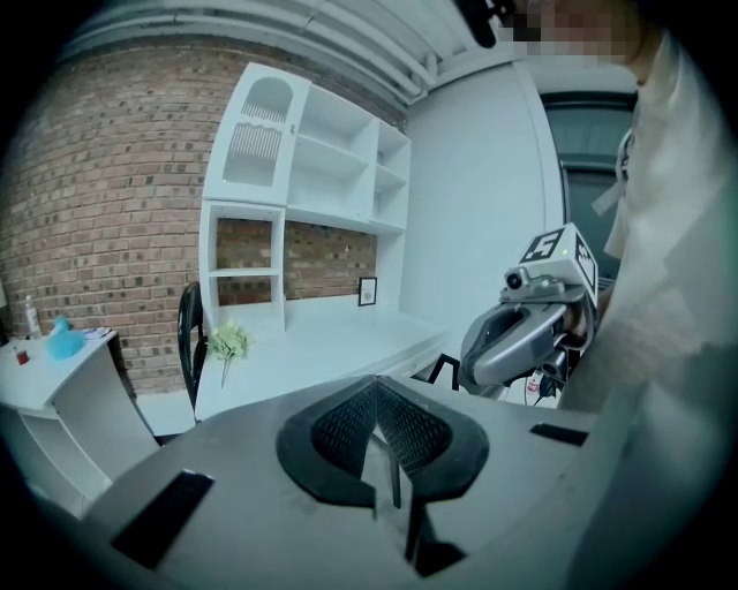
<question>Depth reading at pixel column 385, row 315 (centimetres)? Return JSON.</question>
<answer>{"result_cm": 103.3}</answer>
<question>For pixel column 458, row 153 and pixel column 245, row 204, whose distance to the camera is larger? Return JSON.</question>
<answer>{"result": "pixel column 458, row 153"}</answer>
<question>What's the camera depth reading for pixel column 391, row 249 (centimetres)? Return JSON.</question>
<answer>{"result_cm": 110.5}</answer>
